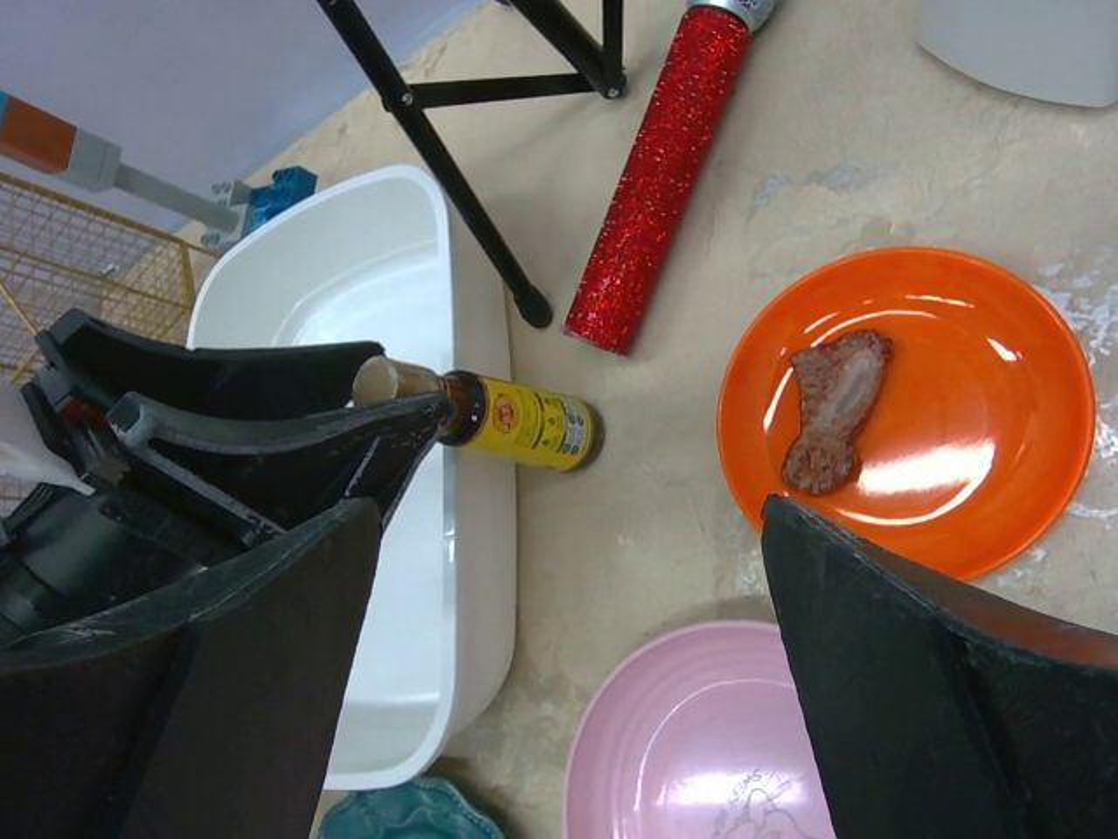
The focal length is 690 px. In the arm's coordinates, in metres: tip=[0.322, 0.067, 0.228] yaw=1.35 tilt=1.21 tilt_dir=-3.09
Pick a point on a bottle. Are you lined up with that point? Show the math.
Bottle: at (530, 427)
Spot straight below the gripper: (831, 559)
Offset right in the picture ≈ -0.120 m
Offset up in the picture ≈ 0.064 m
Picture right, in the arm's axes = (cos(yaw), sin(yaw)) = (cos(1.35), sin(1.35)) = (0.219, 0.976)
Picture up, in the arm's axes = (-sin(yaw), cos(yaw)) = (-0.976, 0.219)
Move = offset right × picture right + offset up × picture up = -0.120 × (0.219, 0.976) + 0.064 × (-0.976, 0.219) = (-0.089, -0.103) m
Target = tip + move = (0.322, 0.067) + (-0.089, -0.103) = (0.233, -0.036) m
Distance to move = √((-0.089)² + (-0.103)²) = 0.136 m
Lined up (within 0.02 m)? 0.136 ≥ 0.02, so no
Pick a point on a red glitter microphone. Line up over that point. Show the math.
Red glitter microphone: at (692, 91)
Spot straight below the gripper: (831, 559)
Offset right in the picture ≈ -0.037 m
Offset up in the picture ≈ 0.238 m
Picture right, in the arm's axes = (cos(yaw), sin(yaw)) = (cos(1.35), sin(1.35)) = (0.219, 0.976)
Picture up, in the arm's axes = (-sin(yaw), cos(yaw)) = (-0.976, 0.219)
Move = offset right × picture right + offset up × picture up = -0.037 × (0.219, 0.976) + 0.238 × (-0.976, 0.219) = (-0.240, 0.016) m
Target = tip + move = (0.322, 0.067) + (-0.240, 0.016) = (0.082, 0.083) m
Distance to move = √((-0.240)² + 0.016²) = 0.241 m
Lined up before moving (within 0.02 m)? 0.241 ≥ 0.02, so no
